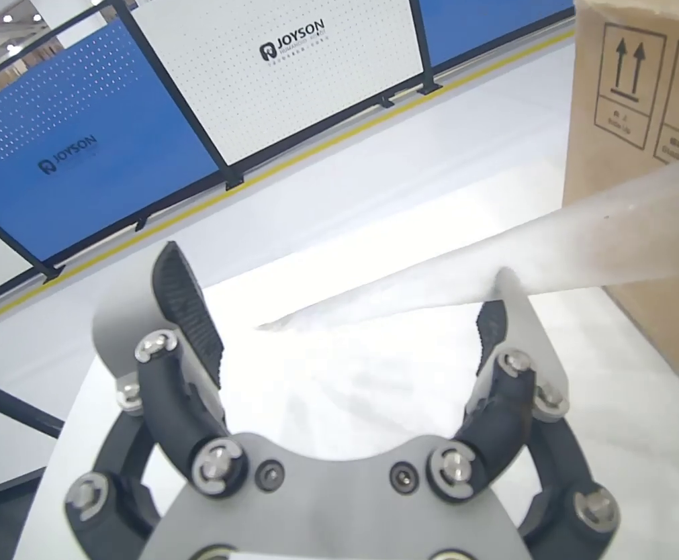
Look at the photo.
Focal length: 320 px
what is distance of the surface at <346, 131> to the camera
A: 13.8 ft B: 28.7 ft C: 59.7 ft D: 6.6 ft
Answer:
D: 6.6 ft
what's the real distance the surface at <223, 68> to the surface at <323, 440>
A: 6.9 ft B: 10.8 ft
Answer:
A: 6.9 ft
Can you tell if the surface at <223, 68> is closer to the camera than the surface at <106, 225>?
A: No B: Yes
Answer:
B: Yes
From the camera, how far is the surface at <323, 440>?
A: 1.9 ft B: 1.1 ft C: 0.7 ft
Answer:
C: 0.7 ft
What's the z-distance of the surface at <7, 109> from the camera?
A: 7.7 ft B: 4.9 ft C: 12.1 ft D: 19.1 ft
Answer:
B: 4.9 ft
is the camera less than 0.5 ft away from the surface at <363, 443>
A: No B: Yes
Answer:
A: No
